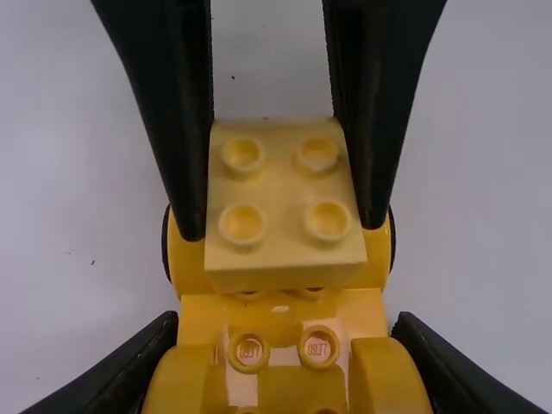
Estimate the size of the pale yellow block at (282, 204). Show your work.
Physical size ≈ 4.0 cm
Edge pixels: (279, 123), (286, 288)
Size in the image = sqrt((286 - 279)^2 + (288 - 123)^2) = 165 px
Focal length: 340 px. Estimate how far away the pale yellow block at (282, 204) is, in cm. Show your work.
Depth = focal length * physical size / size in the image = 340 * 4.0 / 165 = 8.2 cm
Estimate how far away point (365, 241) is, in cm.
8.5
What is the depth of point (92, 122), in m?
0.132
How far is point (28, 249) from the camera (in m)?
0.108
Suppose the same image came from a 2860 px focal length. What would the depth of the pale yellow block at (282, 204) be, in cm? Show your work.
Depth = focal length * physical size / size in the image = 2860 * 4.0 / 165 = 69.3 cm
